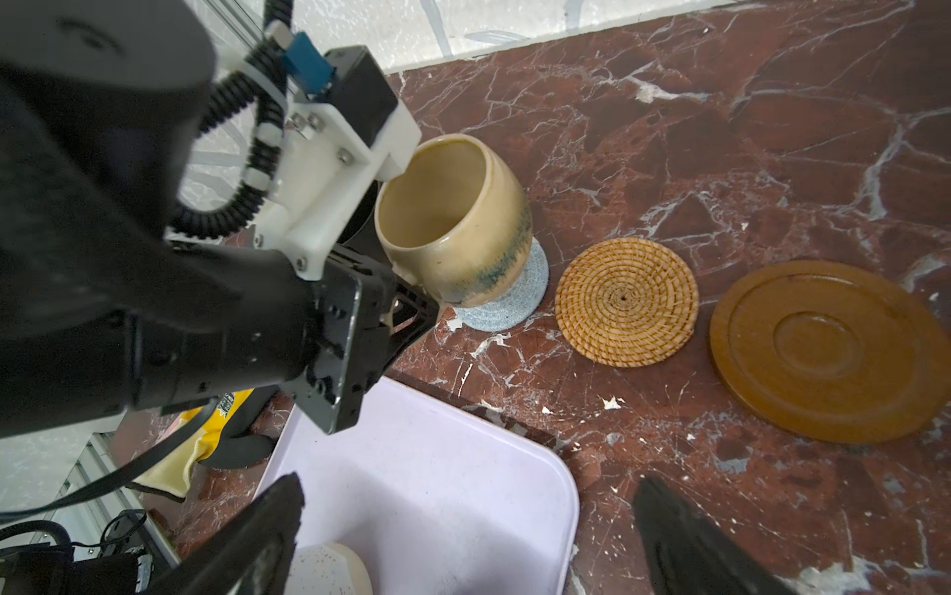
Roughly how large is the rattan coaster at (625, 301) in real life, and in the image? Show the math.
Actual size ≈ 10.5 cm
Edge pixels: (627, 237), (627, 367)
Apparent size = 367 − 237 = 130 px
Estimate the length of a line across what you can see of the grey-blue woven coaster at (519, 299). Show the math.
Actual size ≈ 9.1 cm
Edge pixels: (473, 328), (547, 262)
Apparent size = √((547 − 473)² + (328 − 262)²) = 99 px
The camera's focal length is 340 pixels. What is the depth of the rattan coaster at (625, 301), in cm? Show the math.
Distance from the camera = focal length × actual size / apparent size = 340 × 10.5 / 130 = 27.5 cm
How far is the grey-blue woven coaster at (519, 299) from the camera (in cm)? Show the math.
Distance from the camera = focal length × actual size / apparent size = 340 × 9.1 / 99 = 31.3 cm
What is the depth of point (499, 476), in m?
0.269
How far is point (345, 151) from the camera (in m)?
0.145
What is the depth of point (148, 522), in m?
0.430
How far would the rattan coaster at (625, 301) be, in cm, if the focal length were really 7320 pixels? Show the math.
Distance from the camera = focal length × actual size / apparent size = 7320 × 10.5 / 130 = 591.2 cm
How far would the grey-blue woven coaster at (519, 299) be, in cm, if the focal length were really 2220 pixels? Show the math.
Distance from the camera = focal length × actual size / apparent size = 2220 × 9.1 / 99 = 204.1 cm
